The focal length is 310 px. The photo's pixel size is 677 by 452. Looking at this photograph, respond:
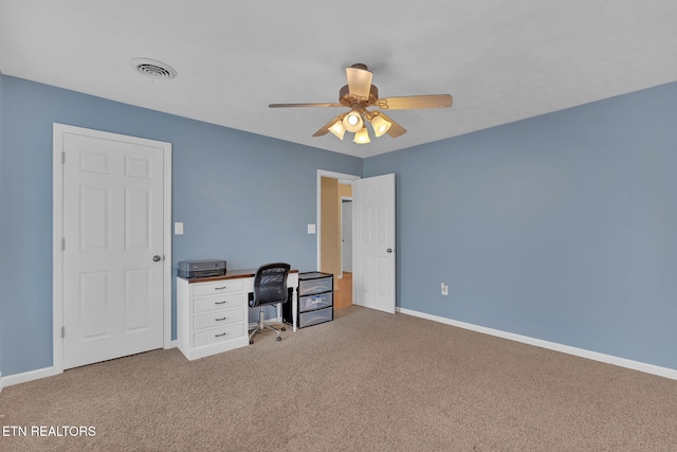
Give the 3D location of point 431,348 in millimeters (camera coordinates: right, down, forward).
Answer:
(954, 1265, 3188)

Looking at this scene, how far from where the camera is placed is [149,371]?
8.72ft

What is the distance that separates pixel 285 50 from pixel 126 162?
76.4 inches

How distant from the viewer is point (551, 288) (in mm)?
3188

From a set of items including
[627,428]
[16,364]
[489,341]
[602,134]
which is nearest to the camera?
[627,428]

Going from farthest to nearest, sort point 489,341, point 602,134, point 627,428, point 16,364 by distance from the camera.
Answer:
1. point 489,341
2. point 602,134
3. point 16,364
4. point 627,428

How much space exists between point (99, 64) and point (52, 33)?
0.35 metres

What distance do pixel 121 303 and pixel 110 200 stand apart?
964 mm

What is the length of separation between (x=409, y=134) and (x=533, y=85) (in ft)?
4.92

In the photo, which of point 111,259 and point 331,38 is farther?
point 111,259

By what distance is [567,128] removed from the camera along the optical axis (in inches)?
121

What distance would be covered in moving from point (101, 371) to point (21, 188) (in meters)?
1.63

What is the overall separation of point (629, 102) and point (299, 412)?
375 centimetres

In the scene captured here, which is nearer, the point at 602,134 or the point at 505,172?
the point at 602,134

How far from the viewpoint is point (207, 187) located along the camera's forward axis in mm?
3484

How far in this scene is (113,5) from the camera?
169cm

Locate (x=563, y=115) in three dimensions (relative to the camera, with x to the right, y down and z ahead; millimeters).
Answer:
(2259, -1106, 3107)

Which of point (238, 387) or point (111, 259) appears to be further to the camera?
point (111, 259)

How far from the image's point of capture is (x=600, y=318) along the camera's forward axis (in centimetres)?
289

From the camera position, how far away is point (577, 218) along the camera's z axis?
303cm

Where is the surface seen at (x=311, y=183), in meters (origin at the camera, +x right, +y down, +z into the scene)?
(-0.39, -0.61, 4.46)

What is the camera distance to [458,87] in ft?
8.61

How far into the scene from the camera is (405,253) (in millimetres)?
4531
